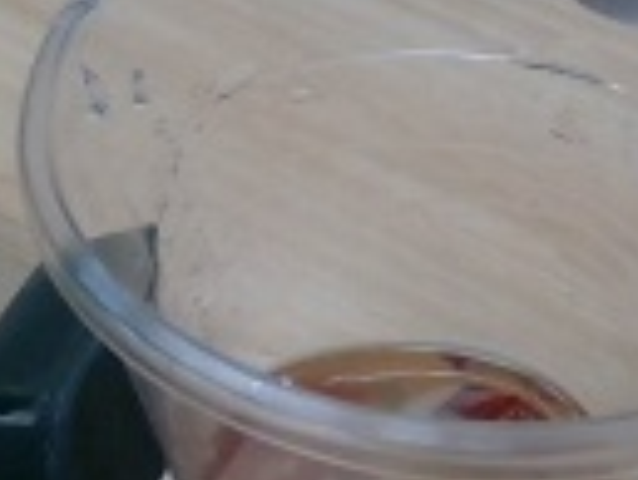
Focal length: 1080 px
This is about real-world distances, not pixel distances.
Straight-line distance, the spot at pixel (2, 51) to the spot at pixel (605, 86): 21.2 centimeters.
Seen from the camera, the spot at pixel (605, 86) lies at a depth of 11.6 centimeters.
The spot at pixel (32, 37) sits 29.5 centimeters from the camera.
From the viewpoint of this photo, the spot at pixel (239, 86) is 11.5 centimeters away.
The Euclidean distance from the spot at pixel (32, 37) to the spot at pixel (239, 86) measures 19.7 centimeters.
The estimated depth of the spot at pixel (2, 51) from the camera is 29.0 centimeters.
